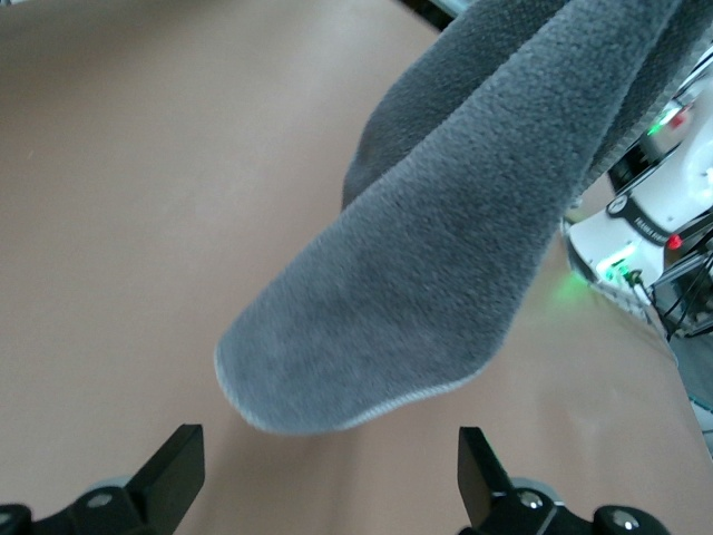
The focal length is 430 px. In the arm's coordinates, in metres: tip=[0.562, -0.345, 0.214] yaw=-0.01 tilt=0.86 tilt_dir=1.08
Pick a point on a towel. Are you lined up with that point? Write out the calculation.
Towel: pixel (533, 94)
Spot straight below the gripper: (208, 515)
Error right in the image ~ 0.020 m
Error up in the image ~ 0.085 m
Image right, in the arm's axes = (cos(yaw), sin(yaw)) = (cos(-0.01), sin(-0.01)) = (1.000, -0.010)
Image up, in the arm's axes = (-sin(yaw), cos(yaw)) = (0.010, 1.000)
Move = error right * image right + error up * image up = 0.020 * (1.000, -0.010) + 0.085 * (0.010, 1.000) = (0.021, 0.085) m
Target = tip + move = (0.562, -0.345) + (0.021, 0.085) = (0.583, -0.260) m
Distance to move = sqrt(0.021**2 + 0.085**2) = 0.088 m
Lined up (within 0.02 m)? 0.088 >= 0.02, so no
